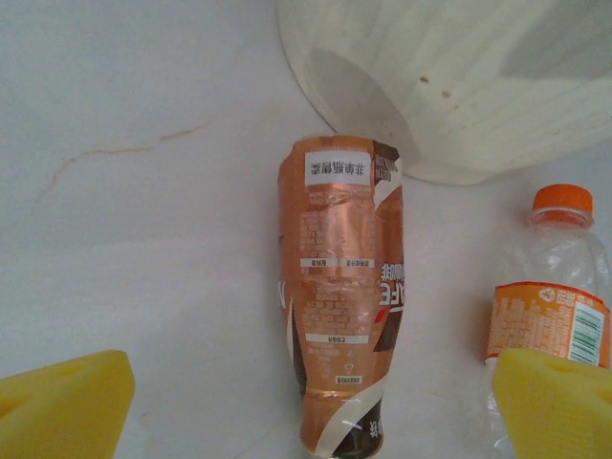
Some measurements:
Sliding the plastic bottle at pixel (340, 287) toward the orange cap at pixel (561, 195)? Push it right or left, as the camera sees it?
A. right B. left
A. right
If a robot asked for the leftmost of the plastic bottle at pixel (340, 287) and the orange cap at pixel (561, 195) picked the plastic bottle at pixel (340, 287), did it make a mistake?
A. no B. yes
A. no
